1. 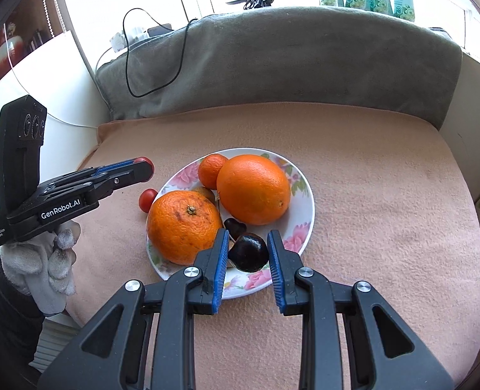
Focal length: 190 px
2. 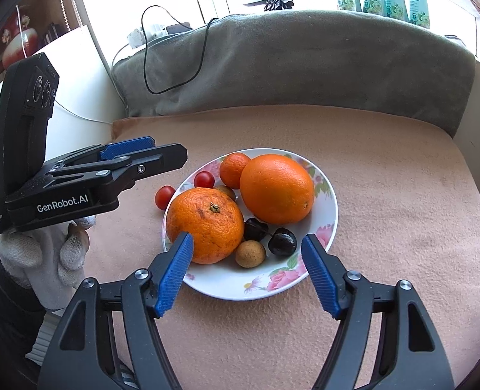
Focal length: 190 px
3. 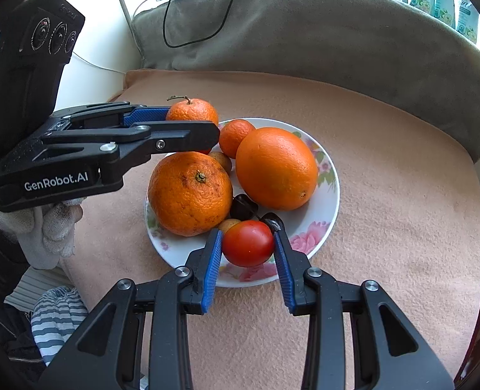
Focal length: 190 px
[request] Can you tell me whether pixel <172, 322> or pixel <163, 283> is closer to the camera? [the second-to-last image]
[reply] pixel <163, 283>
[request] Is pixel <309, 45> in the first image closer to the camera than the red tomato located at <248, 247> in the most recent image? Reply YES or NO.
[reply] NO
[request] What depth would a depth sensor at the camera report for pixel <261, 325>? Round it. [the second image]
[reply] 0.14 metres
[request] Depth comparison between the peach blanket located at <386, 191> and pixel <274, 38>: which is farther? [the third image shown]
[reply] pixel <274, 38>
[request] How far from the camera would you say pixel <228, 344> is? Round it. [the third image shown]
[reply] 0.12 metres
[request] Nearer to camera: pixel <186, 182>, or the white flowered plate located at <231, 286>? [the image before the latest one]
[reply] the white flowered plate located at <231, 286>
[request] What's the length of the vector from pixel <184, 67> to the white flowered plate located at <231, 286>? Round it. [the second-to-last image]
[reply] 0.38 metres
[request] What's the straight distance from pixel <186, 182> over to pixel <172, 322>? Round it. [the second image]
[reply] 0.16 metres
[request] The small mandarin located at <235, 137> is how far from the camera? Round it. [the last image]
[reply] 0.18 metres
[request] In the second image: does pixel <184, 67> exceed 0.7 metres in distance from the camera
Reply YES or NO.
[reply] NO
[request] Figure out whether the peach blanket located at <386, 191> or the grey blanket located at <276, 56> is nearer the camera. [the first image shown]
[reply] the peach blanket
